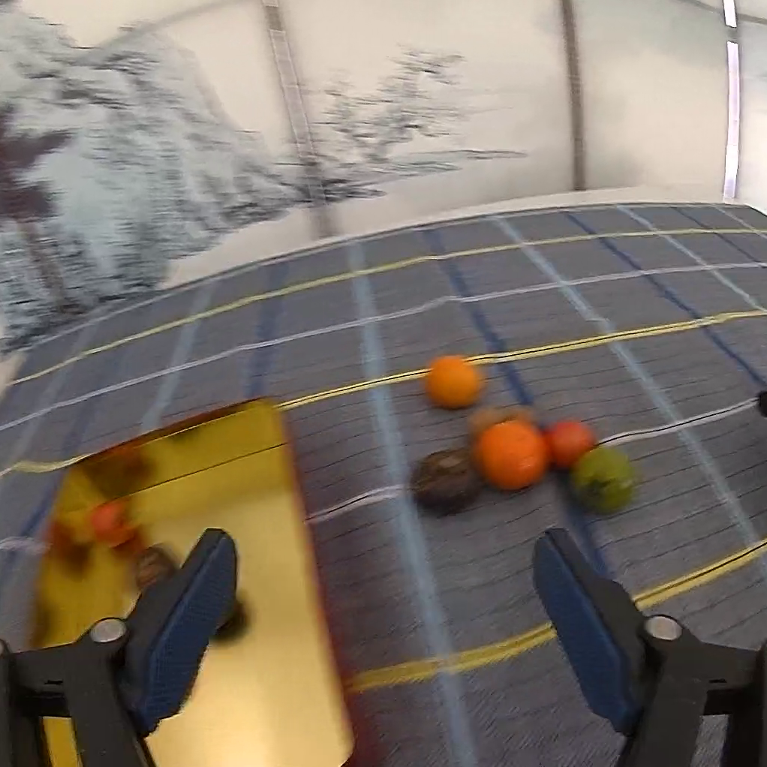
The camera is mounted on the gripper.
Q1. If columns are counted from the image's left edge, is the green fruit seen at (603, 476)'s column number minus the orange seen at (453, 381)'s negative or positive?
A1. positive

Q2. If a push sent the green fruit seen at (603, 476) sliding away from the orange seen at (453, 381), which direction would it head from the camera's viewpoint, left or right?
A2. right

